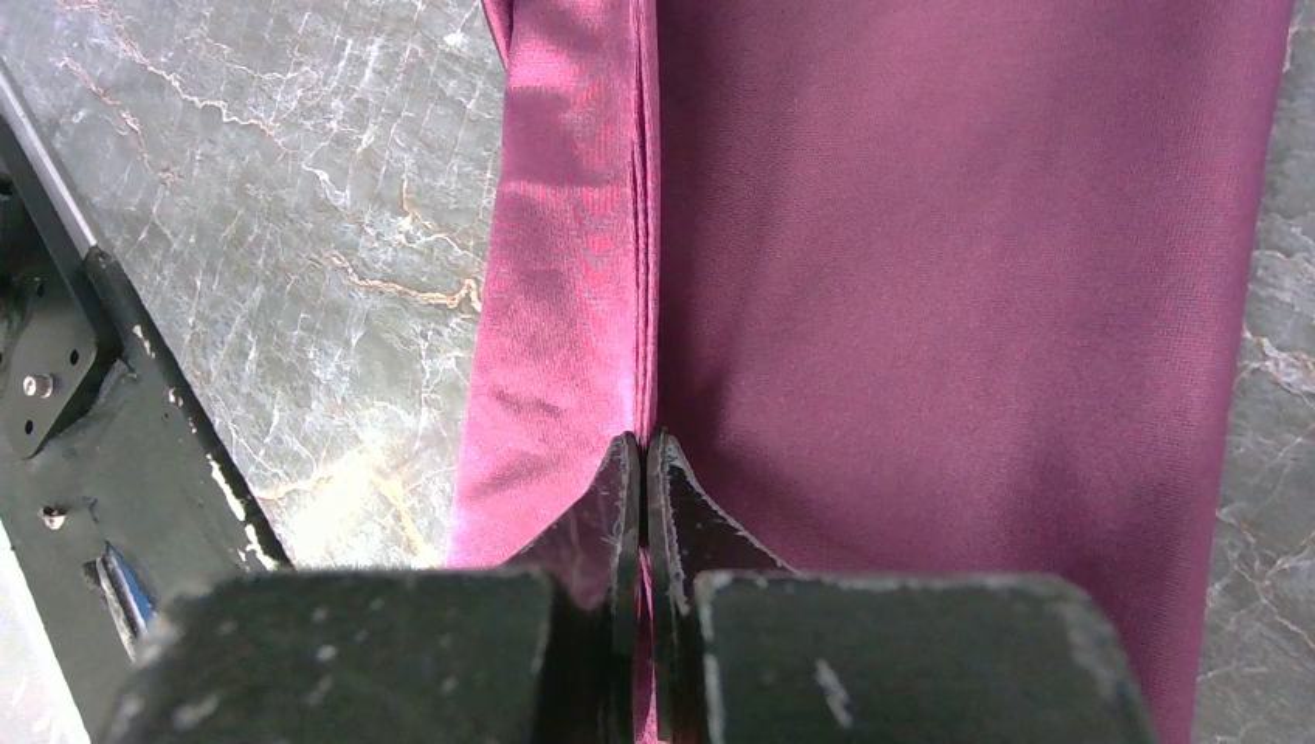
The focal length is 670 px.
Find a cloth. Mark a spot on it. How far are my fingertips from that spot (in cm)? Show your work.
Where the fingertips would meet: pixel (646, 450), depth ≈ 15.0 cm
Cloth: pixel (960, 174), depth ≈ 14.1 cm
Ahead = object depth − fingertip depth = 14.1 − 15.0 = -0.9 cm
Right of the fingertips ≈ 6.6 cm
Down from the fingertips ≈ -5.9 cm
Total distance = √(ahead² + right² + down²) = √((-0.9)² + 6.6² + (-5.9)²) = 8.9 cm
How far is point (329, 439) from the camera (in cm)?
21.7
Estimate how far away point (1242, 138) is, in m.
0.122
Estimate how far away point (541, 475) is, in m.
0.170
